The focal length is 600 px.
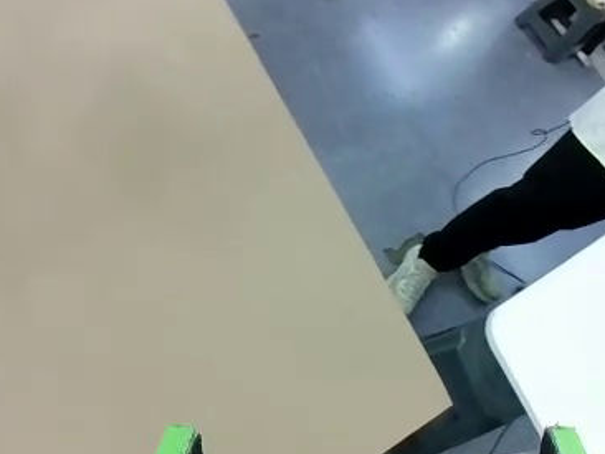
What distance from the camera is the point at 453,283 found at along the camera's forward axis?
2.037 meters

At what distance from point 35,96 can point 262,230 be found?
35.6cm

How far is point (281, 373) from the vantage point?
703mm

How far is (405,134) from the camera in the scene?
7.425 ft

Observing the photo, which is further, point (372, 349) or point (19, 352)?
point (372, 349)

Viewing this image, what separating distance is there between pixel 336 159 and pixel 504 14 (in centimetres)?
166.3

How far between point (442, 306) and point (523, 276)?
44.0 centimetres

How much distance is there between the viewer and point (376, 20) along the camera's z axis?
2522 millimetres

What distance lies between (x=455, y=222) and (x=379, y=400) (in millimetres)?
1069

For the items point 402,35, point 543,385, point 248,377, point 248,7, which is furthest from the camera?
point 402,35

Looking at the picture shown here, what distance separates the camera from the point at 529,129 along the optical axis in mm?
2623

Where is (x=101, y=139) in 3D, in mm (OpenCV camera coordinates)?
(-261, -117, 747)

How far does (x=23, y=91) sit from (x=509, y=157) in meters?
2.143

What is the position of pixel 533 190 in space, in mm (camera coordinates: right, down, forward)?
(566, -98, 1408)

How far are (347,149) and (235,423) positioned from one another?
1.557m

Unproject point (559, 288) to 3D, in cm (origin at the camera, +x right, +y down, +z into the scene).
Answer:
(44.2, 10.0, 96.4)

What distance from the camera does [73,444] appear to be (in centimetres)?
57.5

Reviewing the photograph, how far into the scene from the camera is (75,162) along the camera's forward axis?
0.720 m

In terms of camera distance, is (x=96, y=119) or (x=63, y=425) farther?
(x=96, y=119)

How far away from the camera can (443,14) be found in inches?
108.90

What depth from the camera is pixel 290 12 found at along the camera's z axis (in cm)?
233.0

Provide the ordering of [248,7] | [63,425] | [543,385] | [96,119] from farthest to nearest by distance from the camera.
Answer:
[248,7]
[543,385]
[96,119]
[63,425]
